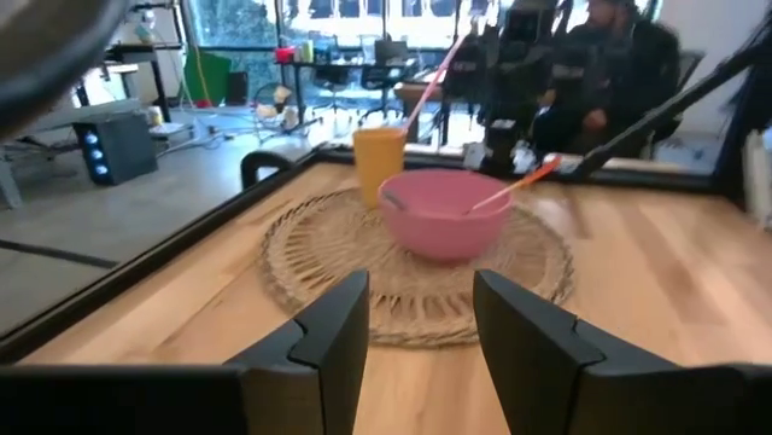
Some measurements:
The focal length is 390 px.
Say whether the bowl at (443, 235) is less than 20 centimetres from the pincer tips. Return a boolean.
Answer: false
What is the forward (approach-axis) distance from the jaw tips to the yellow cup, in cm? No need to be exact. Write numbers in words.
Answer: forty-four centimetres
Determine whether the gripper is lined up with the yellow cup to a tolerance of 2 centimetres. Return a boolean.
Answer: false
